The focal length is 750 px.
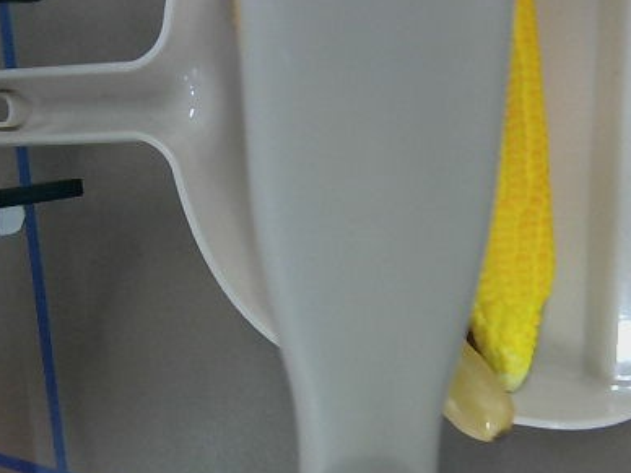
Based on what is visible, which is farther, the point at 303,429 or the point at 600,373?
the point at 600,373

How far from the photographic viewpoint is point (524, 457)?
0.985 feet

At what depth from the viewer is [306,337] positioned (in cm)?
11.1

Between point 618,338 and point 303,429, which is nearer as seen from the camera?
point 303,429

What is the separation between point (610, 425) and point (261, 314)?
0.14 meters

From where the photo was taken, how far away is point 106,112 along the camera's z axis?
306 mm

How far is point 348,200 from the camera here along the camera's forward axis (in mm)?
105

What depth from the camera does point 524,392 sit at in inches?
10.99

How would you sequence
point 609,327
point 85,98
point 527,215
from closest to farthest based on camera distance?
point 527,215 < point 609,327 < point 85,98

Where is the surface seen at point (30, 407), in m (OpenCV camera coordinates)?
(-0.185, 0.110, 0.477)

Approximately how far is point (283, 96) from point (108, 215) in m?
0.32

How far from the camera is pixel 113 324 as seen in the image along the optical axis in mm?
422

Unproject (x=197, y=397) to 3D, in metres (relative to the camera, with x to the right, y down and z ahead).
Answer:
(-0.063, 0.086, 0.395)

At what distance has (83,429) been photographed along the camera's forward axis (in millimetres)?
451

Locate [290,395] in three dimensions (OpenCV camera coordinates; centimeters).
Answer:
(-1.2, 7.7, 36.1)

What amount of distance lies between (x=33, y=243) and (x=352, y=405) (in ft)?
1.25

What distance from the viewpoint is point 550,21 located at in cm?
27.1

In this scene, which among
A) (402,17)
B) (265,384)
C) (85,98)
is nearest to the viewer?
(402,17)

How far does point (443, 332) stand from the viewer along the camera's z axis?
11.0 centimetres

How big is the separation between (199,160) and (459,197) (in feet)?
0.65

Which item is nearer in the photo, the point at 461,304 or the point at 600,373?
the point at 461,304

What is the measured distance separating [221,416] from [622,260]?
21.4 centimetres
